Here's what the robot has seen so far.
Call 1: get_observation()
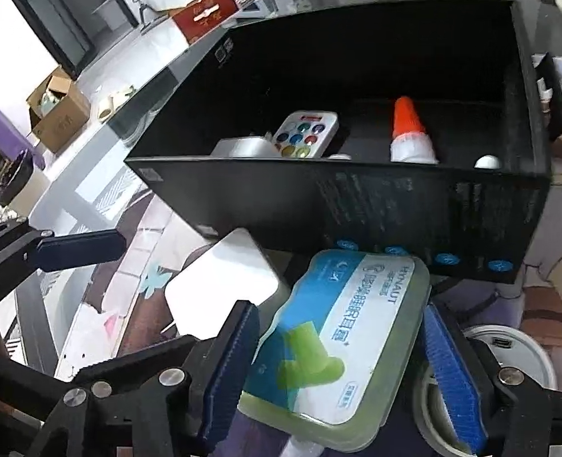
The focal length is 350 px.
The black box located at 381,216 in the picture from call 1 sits 12.0 centimetres from the camera.
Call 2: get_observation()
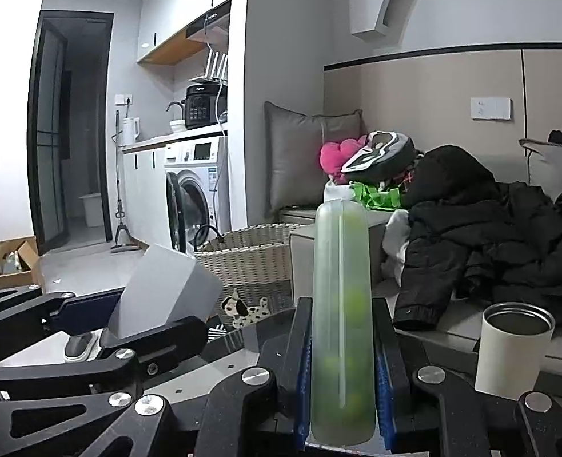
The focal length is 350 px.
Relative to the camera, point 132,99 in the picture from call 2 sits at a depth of 289.5 centimetres.
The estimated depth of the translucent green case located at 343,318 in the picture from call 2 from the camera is 9.6 centimetres.
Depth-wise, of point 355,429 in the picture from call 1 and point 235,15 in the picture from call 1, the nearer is point 355,429 in the picture from call 1.
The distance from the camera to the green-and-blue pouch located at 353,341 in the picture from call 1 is 10.8 centimetres.
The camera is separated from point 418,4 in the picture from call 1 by 14.1 centimetres.
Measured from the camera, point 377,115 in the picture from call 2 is 156.5 centimetres away.
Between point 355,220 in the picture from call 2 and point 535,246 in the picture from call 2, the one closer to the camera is point 355,220 in the picture from call 2.
